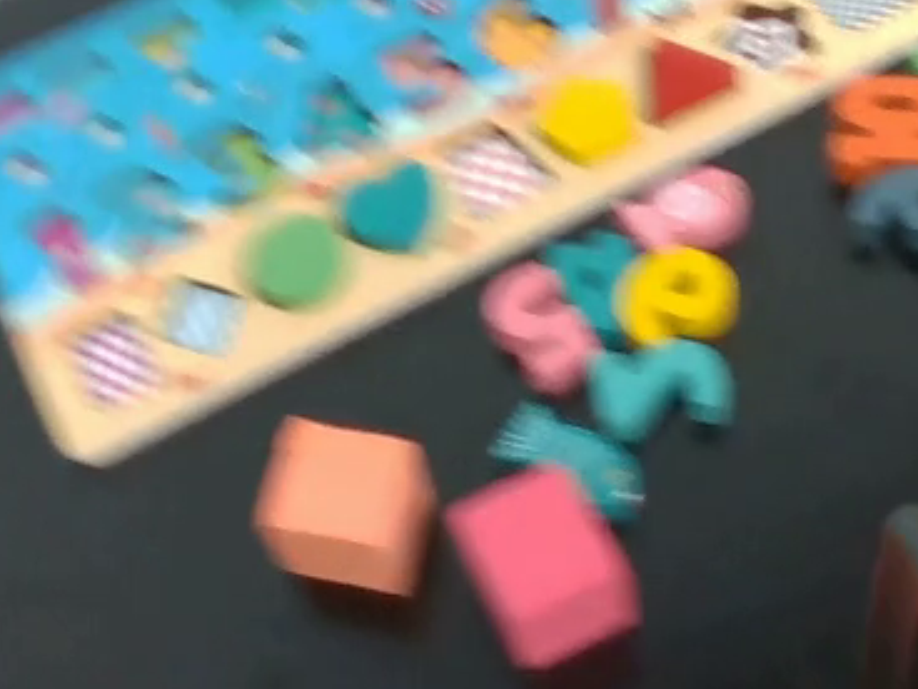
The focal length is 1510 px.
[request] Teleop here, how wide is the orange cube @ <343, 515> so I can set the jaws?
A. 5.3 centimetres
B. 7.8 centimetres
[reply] A. 5.3 centimetres
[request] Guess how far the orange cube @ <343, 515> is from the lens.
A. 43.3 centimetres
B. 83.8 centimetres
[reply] A. 43.3 centimetres
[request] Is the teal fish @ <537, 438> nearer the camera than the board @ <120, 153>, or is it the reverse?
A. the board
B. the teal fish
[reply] B. the teal fish
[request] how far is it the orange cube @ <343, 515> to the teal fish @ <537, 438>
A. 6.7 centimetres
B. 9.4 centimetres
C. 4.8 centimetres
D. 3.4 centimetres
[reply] A. 6.7 centimetres
